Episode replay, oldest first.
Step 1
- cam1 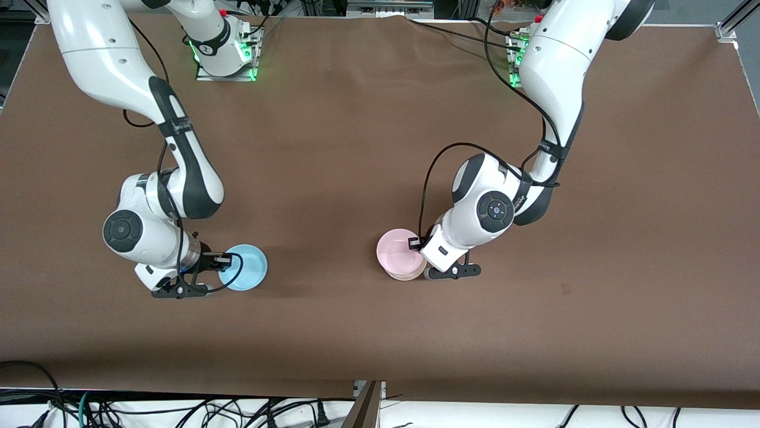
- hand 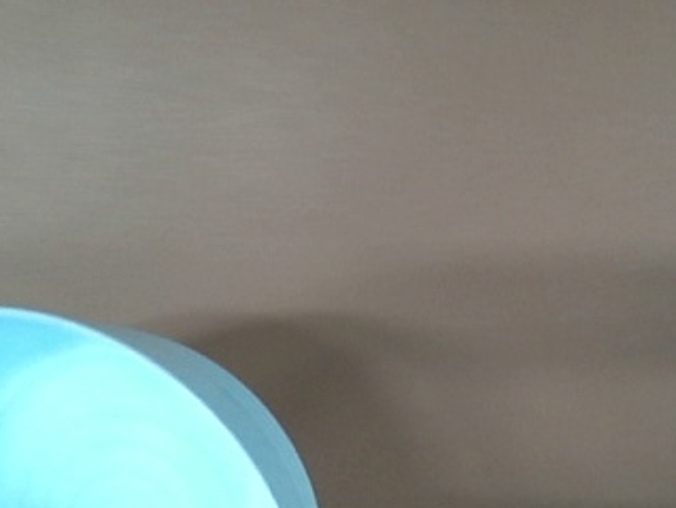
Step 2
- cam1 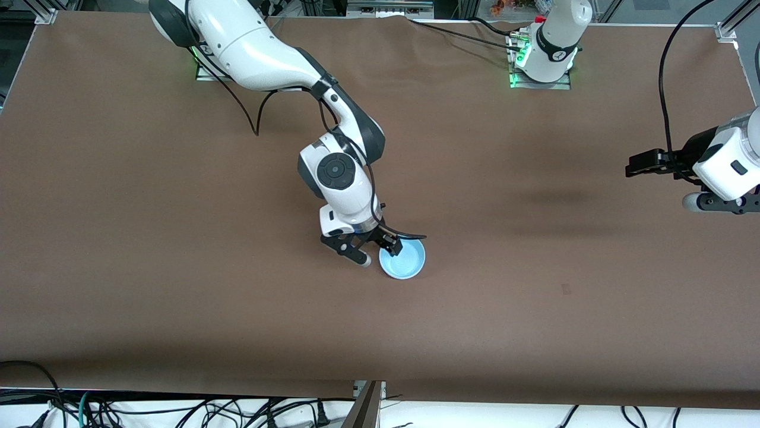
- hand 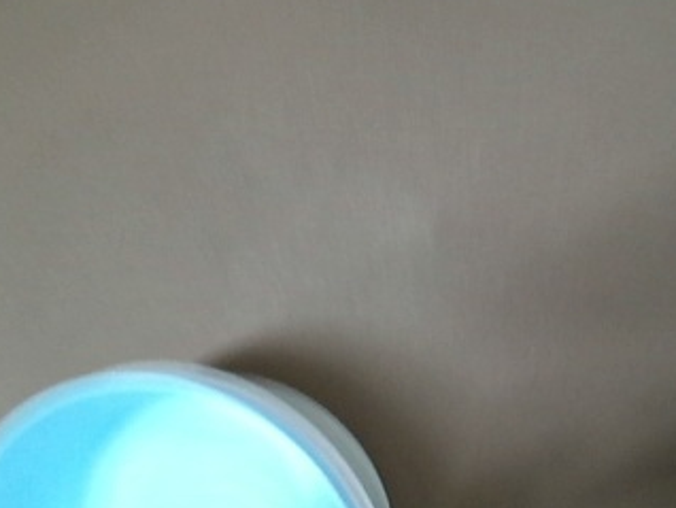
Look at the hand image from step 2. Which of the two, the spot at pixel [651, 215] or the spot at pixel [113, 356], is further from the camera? the spot at pixel [113, 356]
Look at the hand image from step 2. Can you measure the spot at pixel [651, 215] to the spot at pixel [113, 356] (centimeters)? 17.4 cm
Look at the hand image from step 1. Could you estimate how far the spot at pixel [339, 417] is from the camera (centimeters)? 22.3 cm
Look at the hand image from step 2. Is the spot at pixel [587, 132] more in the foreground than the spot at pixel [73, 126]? yes
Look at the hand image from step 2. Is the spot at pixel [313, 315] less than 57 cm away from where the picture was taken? yes
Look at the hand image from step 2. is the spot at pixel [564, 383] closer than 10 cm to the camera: no
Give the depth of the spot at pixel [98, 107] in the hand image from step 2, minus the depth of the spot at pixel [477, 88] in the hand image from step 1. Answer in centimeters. 5.8 cm
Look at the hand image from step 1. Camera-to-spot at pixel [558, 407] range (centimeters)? 21.7 cm
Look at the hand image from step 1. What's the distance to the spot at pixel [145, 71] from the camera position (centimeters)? 22.5 cm
